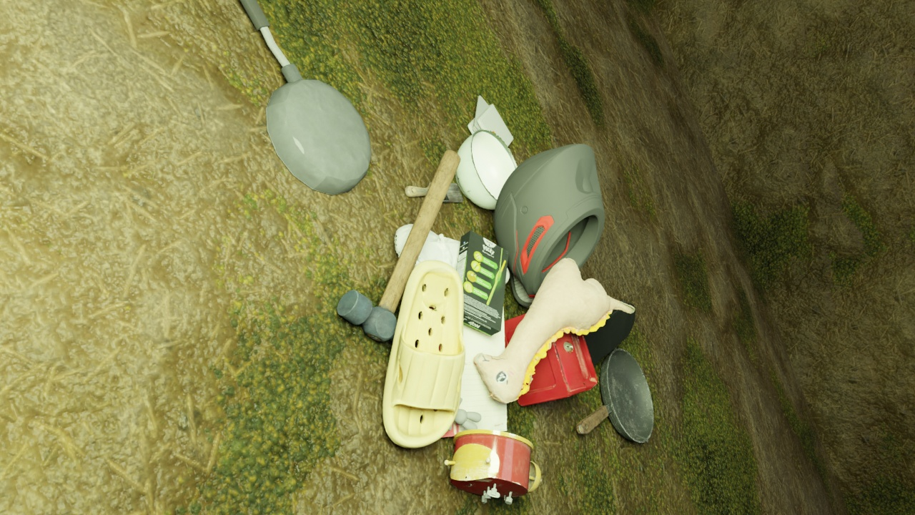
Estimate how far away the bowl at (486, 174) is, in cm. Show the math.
Edge pixels: (498, 136), (466, 197)
Real size parallel to the image plane ≈ 12.9 cm
Size in pixels = √((498 - 466)² + (197 - 136)²) = 69 px
Focal length ≈ 660 px
Distance from the camera = focal length × real size / size in pixels = 660 × 12.9 / 69 = 123.4 cm
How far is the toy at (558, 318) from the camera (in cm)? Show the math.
Edge pixels: (480, 376), (602, 285)
Real size parallel to the image plane ≈ 23.9 cm
Size in pixels = √((602 - 480)² + (376 - 285)²) = 152 px
Distance from the camera = focal length × real size / size in pixels = 660 × 23.9 / 152 = 103.8 cm
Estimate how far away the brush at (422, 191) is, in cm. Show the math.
Edge pixels: (404, 192), (461, 193)
Real size parallel to the image plane ≈ 9.9 cm
Size in pixels = √((461 - 404)² + (193 - 192)²) = 57 px
Distance from the camera = focal length × real size / size in pixels = 660 × 9.9 / 57 = 114.6 cm
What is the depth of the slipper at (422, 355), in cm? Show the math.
Edge pixels: (439, 261), (414, 448)
Real size parallel to the image plane ≈ 25.6 cm
Size in pixels = √((439 - 414)² + (448 - 261)²) = 189 px
Distance from the camera = focal length × real size / size in pixels = 660 × 25.6 / 189 = 89.4 cm
